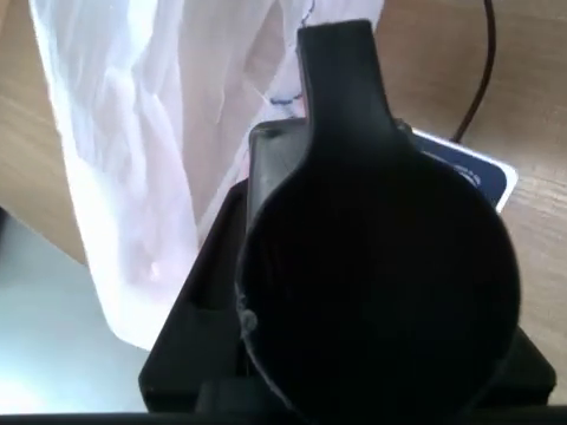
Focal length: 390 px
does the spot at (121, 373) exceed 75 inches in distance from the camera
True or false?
false
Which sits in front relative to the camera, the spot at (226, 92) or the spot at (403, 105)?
Closer: the spot at (403, 105)
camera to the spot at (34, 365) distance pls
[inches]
It's about 58.1 inches away.
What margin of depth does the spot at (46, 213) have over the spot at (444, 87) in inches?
About 6.6 inches further away.
